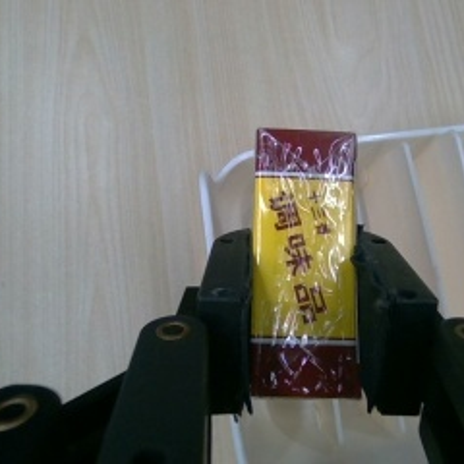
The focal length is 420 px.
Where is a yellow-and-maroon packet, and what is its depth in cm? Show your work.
Location: (304, 300)
Edges: (306, 132), (306, 395)
Size in the image = 395 - 132 = 263 px
Real size ≈ 6.1 cm
Distance from the camera = focal length * real size / size in the image = 420 * 6.1 / 263 = 9.7 cm
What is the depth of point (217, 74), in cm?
26.3
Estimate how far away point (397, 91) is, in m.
0.269
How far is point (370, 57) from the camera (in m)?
0.272
